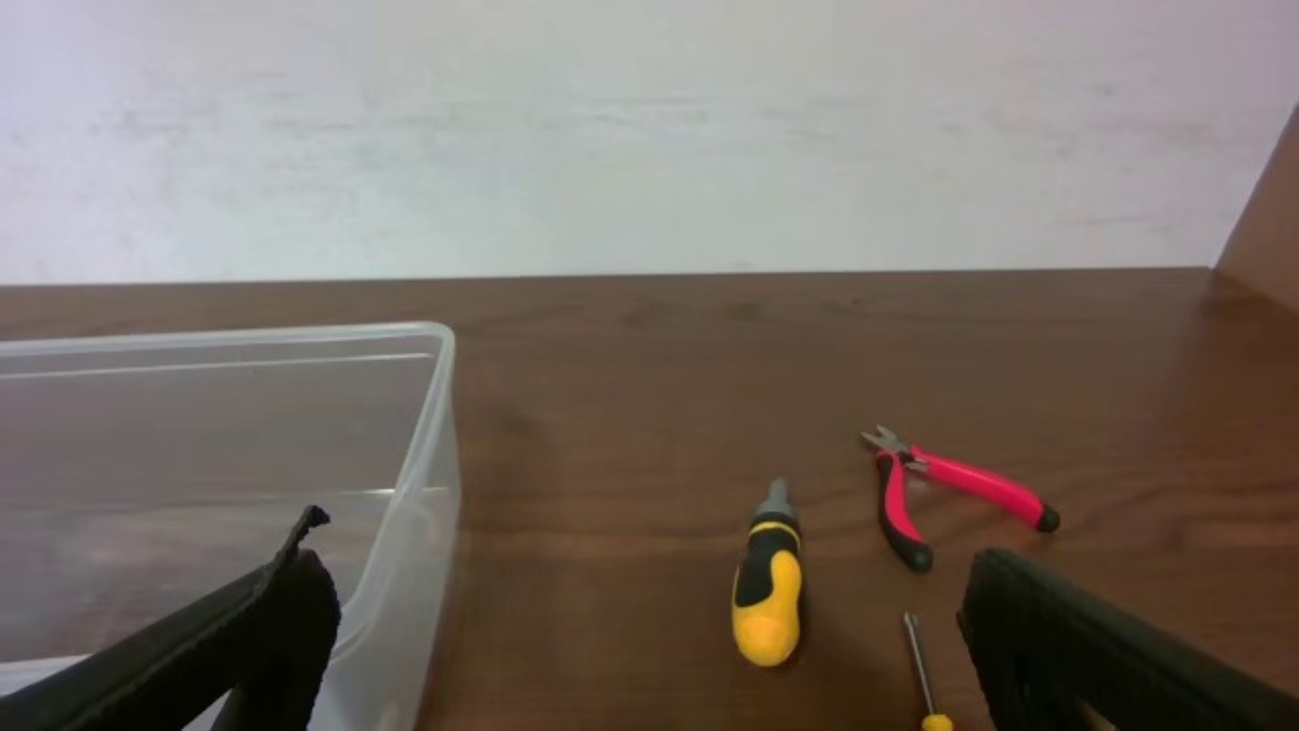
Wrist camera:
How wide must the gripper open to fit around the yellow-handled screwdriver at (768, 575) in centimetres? 2.6cm
